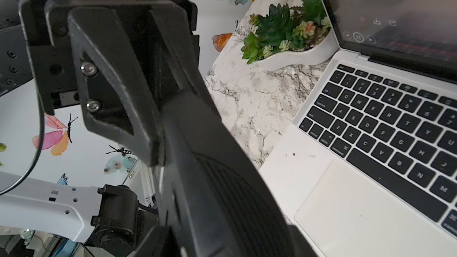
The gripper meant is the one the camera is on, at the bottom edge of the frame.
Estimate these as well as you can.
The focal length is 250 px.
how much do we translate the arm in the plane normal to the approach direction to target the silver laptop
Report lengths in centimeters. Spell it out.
right: sixteen centimetres, down: twelve centimetres

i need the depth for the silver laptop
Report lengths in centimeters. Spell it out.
twenty-two centimetres

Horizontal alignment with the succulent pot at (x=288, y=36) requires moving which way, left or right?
right

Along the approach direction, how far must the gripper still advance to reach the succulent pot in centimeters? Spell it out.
thirty-one centimetres

